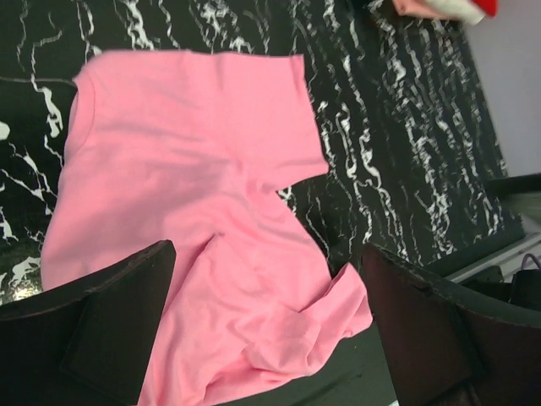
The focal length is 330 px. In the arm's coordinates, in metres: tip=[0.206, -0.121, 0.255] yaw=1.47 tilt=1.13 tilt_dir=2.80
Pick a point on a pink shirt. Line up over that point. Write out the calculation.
Pink shirt: at (187, 139)
Where the gripper would land: (168, 262)
Offset right in the picture ~ 0.010 m
Offset up in the picture ~ 0.146 m
Picture right, in the arm's axes = (cos(yaw), sin(yaw)) = (cos(1.47), sin(1.47)) = (0.101, 0.995)
Picture up, in the arm's axes = (-sin(yaw), cos(yaw)) = (-0.995, 0.101)
Move = offset right * picture right + offset up * picture up = 0.010 * (0.101, 0.995) + 0.146 * (-0.995, 0.101) = (-0.144, 0.025) m
Goal = tip + move = (0.206, -0.121) + (-0.144, 0.025) = (0.062, -0.096) m
Length of the move = sqrt((-0.144)**2 + 0.025**2) = 0.146 m
Lined up before the move (within 0.02 m)? 0.146 >= 0.02, so no
